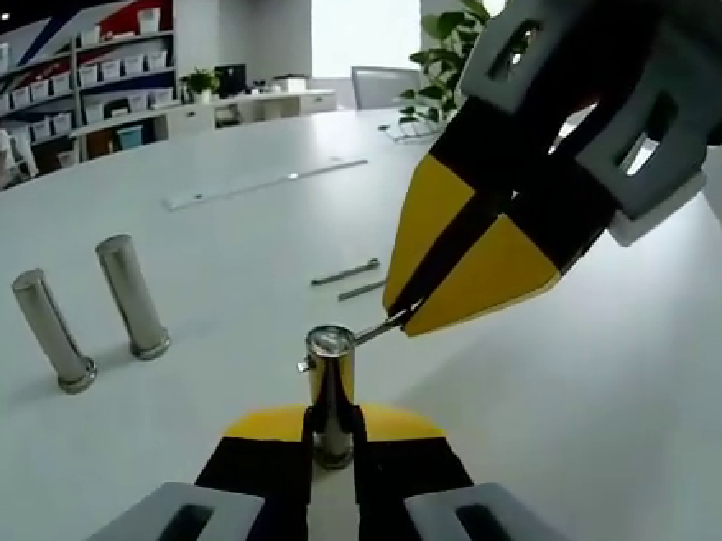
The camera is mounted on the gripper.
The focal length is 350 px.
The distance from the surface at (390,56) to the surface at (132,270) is 3.65 m.
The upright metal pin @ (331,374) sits 0.09 m from the camera.
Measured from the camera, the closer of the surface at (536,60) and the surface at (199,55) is the surface at (536,60).
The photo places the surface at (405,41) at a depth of 2.84 m.
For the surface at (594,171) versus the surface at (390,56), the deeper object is the surface at (390,56).
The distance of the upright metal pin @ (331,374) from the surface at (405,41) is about 3.57 m.
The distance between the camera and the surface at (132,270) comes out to 0.14 m.
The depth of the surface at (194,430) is 0.13 m.
